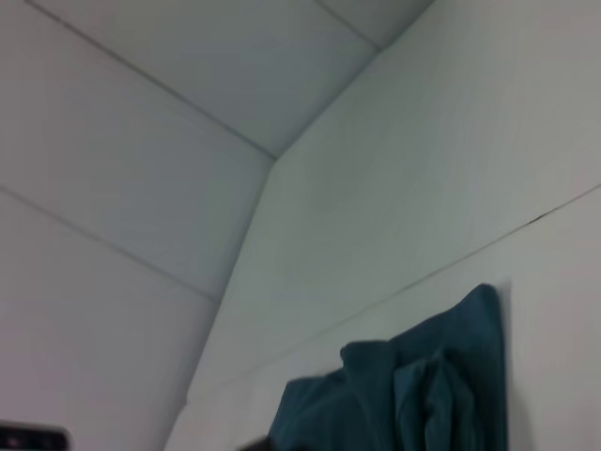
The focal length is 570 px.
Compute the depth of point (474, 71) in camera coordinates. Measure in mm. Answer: approx. 667mm
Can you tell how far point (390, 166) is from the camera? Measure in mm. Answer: approx. 731mm
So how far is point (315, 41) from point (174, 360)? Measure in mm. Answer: approx. 645mm
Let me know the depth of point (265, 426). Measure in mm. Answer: approx. 645mm
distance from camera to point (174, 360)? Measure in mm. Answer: approx. 1050mm
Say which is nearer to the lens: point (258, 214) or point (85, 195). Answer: point (85, 195)
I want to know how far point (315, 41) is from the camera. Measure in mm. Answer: approx. 1062mm
